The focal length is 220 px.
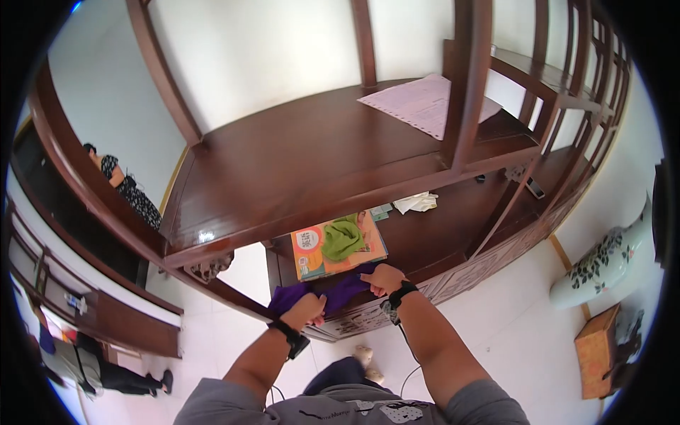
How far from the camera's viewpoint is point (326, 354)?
1216 millimetres

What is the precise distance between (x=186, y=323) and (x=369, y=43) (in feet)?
7.24

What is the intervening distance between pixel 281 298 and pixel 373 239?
12.25 inches

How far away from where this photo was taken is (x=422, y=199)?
0.67 m

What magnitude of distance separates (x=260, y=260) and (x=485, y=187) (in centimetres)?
88.7

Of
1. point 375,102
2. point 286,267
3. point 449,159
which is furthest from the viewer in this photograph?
point 286,267

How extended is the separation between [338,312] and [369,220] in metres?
0.29

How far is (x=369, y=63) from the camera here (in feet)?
1.10

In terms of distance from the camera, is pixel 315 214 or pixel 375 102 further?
pixel 375 102

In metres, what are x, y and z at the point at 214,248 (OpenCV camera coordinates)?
(-0.135, 0.037, 0.213)

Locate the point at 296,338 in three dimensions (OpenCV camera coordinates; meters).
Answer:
(-0.087, 0.272, 0.419)

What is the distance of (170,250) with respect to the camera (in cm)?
20.2

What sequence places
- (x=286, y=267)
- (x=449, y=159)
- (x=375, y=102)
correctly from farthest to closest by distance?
(x=286, y=267) → (x=375, y=102) → (x=449, y=159)

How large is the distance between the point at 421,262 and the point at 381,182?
23.66 inches

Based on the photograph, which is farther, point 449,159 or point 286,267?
point 286,267

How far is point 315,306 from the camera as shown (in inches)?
19.40

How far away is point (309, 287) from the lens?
0.58m

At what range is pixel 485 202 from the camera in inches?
28.65

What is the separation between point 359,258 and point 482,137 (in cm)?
45.1

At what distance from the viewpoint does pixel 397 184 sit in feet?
0.70

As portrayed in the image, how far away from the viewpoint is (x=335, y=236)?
63.6cm

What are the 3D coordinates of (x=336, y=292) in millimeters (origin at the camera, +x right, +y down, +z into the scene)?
(-1, 211, 566)
